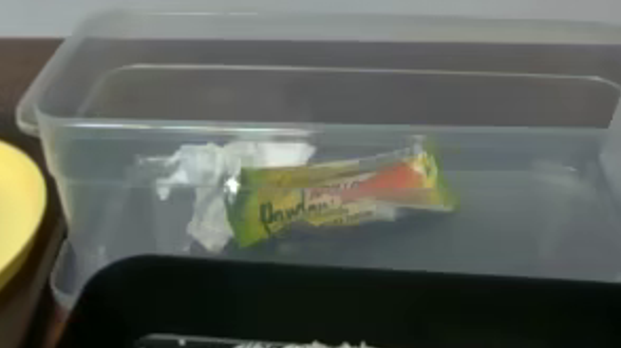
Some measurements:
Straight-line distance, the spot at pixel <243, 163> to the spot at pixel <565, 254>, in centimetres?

17.8 cm

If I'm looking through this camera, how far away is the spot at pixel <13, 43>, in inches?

23.7 in

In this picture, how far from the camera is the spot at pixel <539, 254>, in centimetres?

35.6 cm

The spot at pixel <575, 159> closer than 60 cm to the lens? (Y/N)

Y

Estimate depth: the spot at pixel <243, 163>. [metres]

0.301 m

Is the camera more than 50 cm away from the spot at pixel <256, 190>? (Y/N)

N

